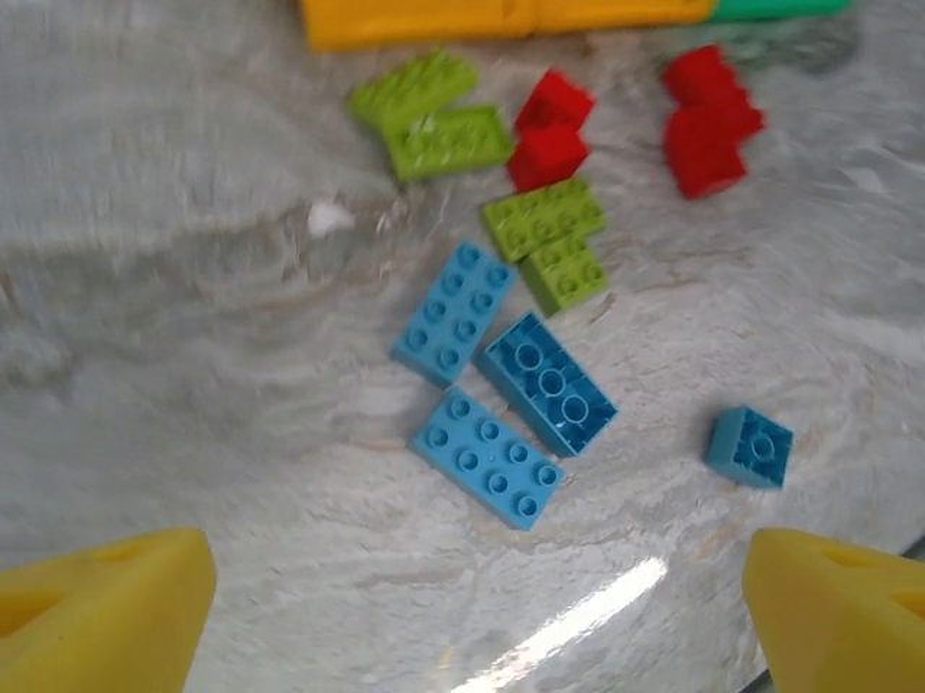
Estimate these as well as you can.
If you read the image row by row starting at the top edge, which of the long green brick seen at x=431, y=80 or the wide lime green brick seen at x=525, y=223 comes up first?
The long green brick

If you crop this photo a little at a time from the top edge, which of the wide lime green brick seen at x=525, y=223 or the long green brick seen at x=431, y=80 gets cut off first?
The long green brick

